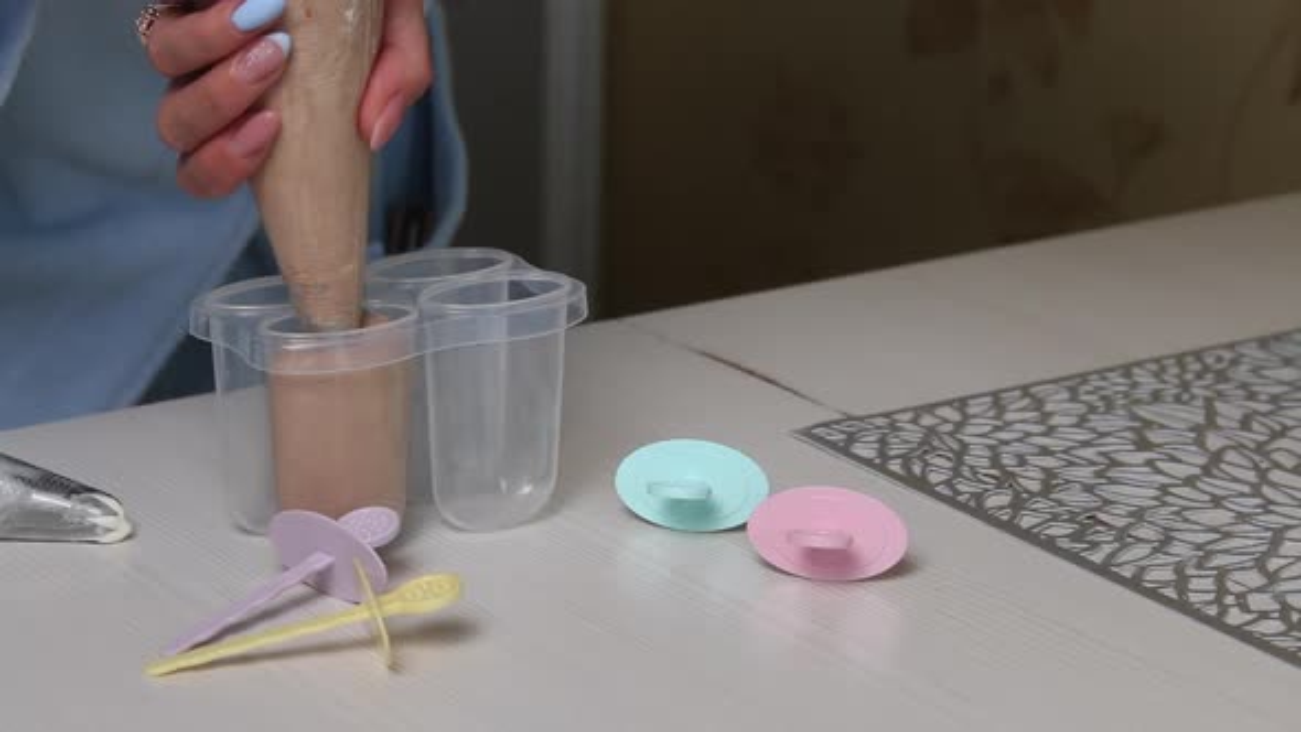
Along the camera's viewing axis, the clear plastic container @ (393, 391) is 91.3 centimetres out.
The depth of the teal plastic lid @ (691, 486) is 95.3 centimetres.
From where the picture was taken, the pink plastic lid @ (828, 534) is about 91.6 centimetres away.
The yellow popsicle stick @ (389, 607) has a depth from the camera of 86.0 centimetres.
Measured point to point, the yellow popsicle stick @ (389, 607) and the pink plastic lid @ (828, 534) are 15.0 centimetres apart.
In camera coordinates, the lilac popsicle stick @ (303, 561) has a depth of 89.0 centimetres.
The distance from the camera to the spot at (16, 598) is 88.0 centimetres.
